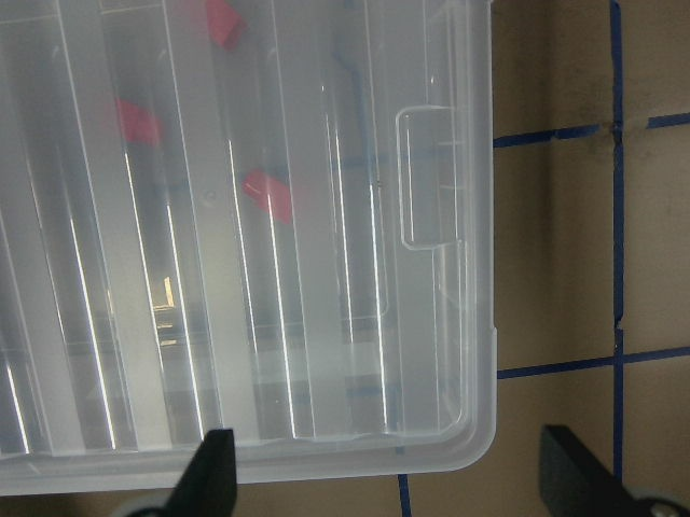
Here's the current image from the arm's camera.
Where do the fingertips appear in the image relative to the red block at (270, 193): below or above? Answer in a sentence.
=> The fingertips appear below the red block at (270, 193) in the image.
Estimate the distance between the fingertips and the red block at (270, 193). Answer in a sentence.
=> The straight-line distance between the gripper tips and the red block at (270, 193) is 0.260 m.
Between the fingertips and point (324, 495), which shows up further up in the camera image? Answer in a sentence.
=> The fingertips are further up in the camera image.
